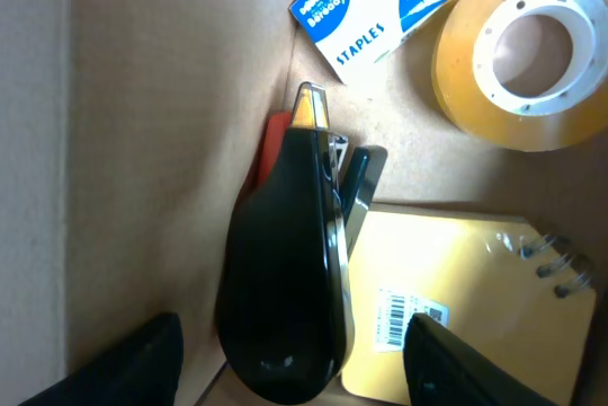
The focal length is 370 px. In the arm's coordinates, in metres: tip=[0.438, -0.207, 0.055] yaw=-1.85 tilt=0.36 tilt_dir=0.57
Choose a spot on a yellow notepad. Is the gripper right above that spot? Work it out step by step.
Yellow notepad: pixel (467, 294)
Spot straight below the gripper: (299, 309)
Gap right in the image ≈ 0.051 m
Gap up in the image ≈ -0.004 m
Image right, in the arm's axes = (cos(yaw), sin(yaw)) = (cos(-1.85), sin(-1.85)) = (-0.276, -0.961)
Image up, in the arm's axes = (-sin(yaw), cos(yaw)) = (0.961, -0.276)
Move = gap right * image right + gap up * image up = 0.051 * (-0.276, -0.961) + (-0.004) * (0.961, -0.276) = (-0.018, -0.048) m
Target = tip + move = (0.438, -0.207) + (-0.018, -0.048) = (0.420, -0.255) m
Length of the move = sqrt((-0.018)^2 + (-0.048)^2) = 0.051 m
Lined up (within 0.02 m)? 0.051 >= 0.02, so no
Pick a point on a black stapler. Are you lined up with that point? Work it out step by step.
Black stapler: pixel (282, 271)
Spot straight below the gripper: (299, 309)
Gap right in the image ≈ -0.006 m
Gap up in the image ≈ 0.011 m
Image right, in the arm's axes = (cos(yaw), sin(yaw)) = (cos(-1.85), sin(-1.85)) = (-0.276, -0.961)
Image up, in the arm's axes = (-sin(yaw), cos(yaw)) = (0.961, -0.276)
Move = gap right * image right + gap up * image up = -0.006 * (-0.276, -0.961) + 0.011 * (0.961, -0.276) = (0.012, 0.003) m
Target = tip + move = (0.438, -0.207) + (0.012, 0.003) = (0.450, -0.204) m
Length of the move = sqrt(0.012^2 + 0.003^2) = 0.012 m
Lined up (within 0.02 m)? 0.012 < 0.02, so yes
